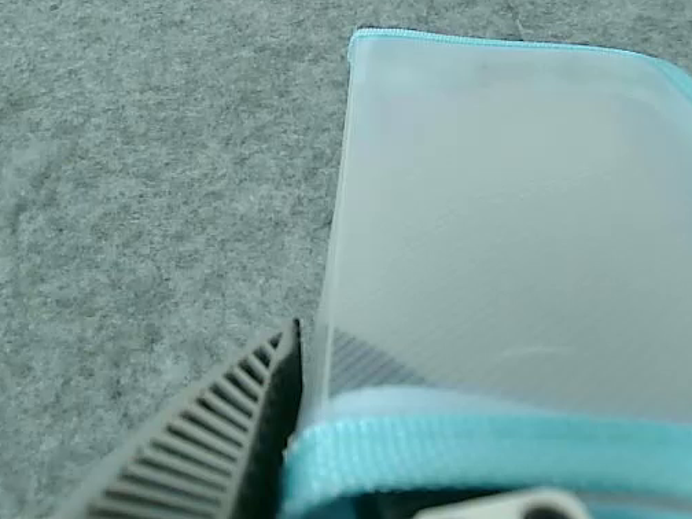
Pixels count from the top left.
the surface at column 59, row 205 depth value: 21.8 centimetres
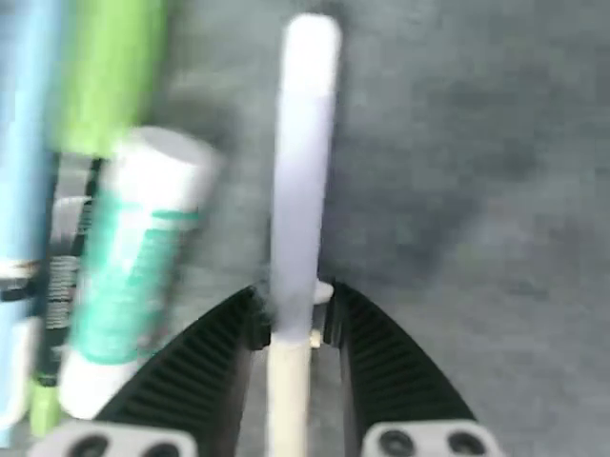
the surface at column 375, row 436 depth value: 7.4 centimetres
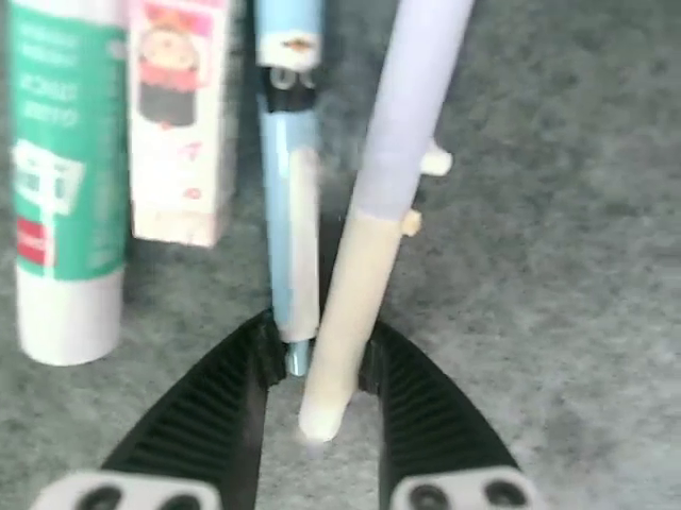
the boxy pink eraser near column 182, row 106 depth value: 8.5 centimetres
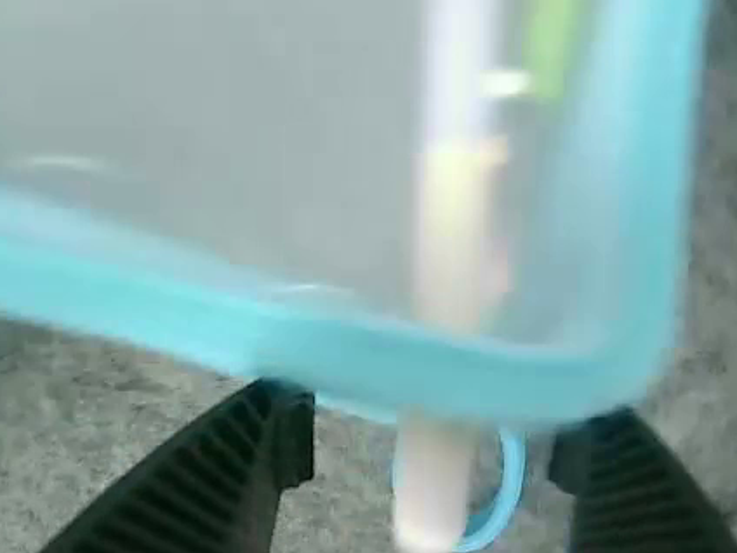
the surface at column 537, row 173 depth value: 19.3 centimetres
